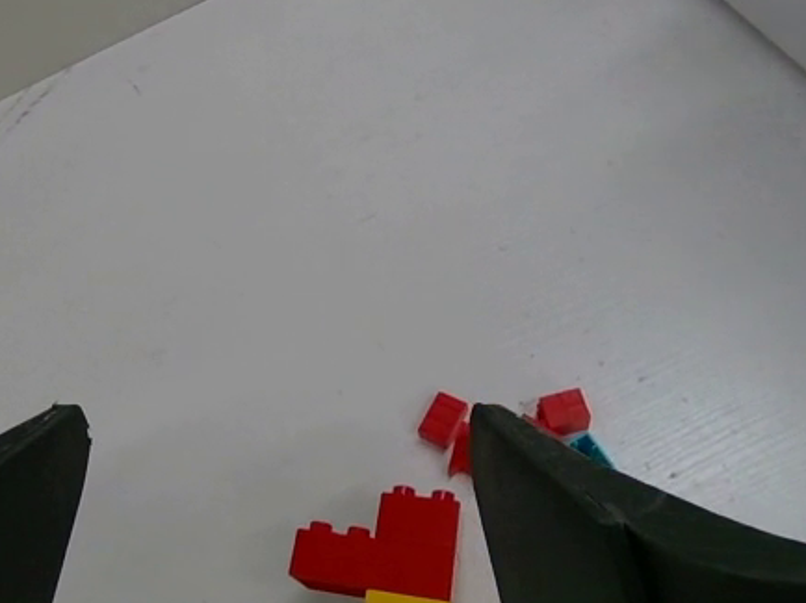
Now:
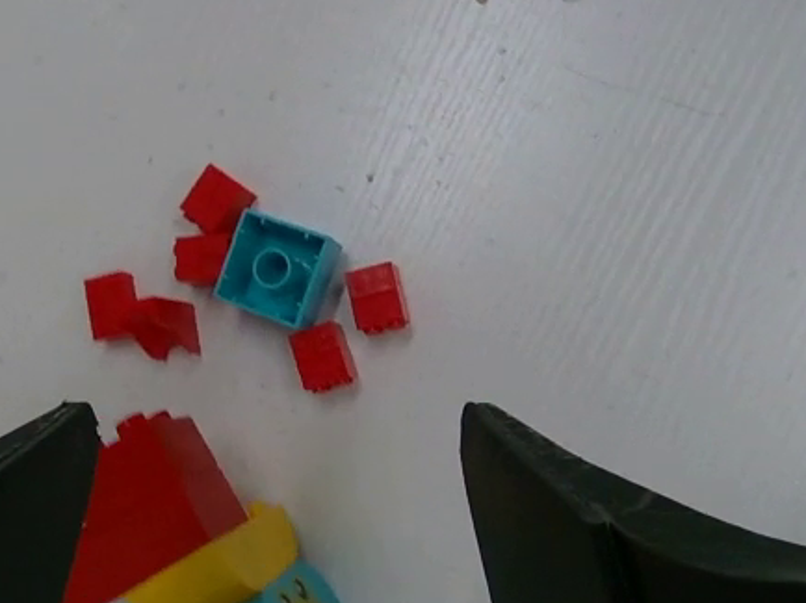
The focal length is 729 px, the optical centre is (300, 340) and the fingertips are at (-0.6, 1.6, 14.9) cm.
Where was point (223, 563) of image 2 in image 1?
out of view
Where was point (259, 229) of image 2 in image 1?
[585, 449]
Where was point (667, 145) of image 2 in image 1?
out of view
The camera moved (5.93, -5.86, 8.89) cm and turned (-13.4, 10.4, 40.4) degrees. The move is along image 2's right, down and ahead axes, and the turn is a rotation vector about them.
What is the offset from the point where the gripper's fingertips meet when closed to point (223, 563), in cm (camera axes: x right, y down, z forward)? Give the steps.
In image 1: out of view, so can't triangulate
Estimated depth ~ 19.7 cm
Right of the camera = (x - centre x) * depth / focal length = (223 - 300) * 19.7 / 729 = -2.1 cm
Down from the camera = (y - centre y) * depth / focal length = (563 - 340) * 19.7 / 729 = 6.0 cm
Offset = (right, down, depth) - fingertips = (-2.1, 6.0, 19.7) - (-0.6, 1.6, 14.9) = (-1.5, 4.4, 4.8) cm
Between the fingers? no
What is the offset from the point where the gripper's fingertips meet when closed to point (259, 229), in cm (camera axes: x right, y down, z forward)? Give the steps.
In image 1: (585, 449)
Lens distortion: small
With the camera's turn undone = (585, 449) rotated by (13.4, -10.4, -40.4) degrees = (400, 130)
Shift in x = 400 - 259 = 141 px
Pixels from centre = 400 - 300 = 100 px
Depth = (focal length * move right - pixels from centre * move ahead) / shift = (729 * 5.93 - 100 * 8.89) / 141 = (4322.97 - 889) / 141 = 3433.97 / 141 = 24.4 cm
Right of the camera = (x - centre x) * depth / focal length = (259 - 300) * 24.4 / 729 = -1.4 cm
Down from the camera = (y - centre y) * depth / focal length = (229 - 340) * 24.4 / 729 = -3.7 cm
Offset = (right, down, depth) - fingertips = (-1.4, -3.7, 24.4) - (-0.6, 1.6, 14.9) = (-0.8, -5.3, 9.5) cm
Between the fingers? no
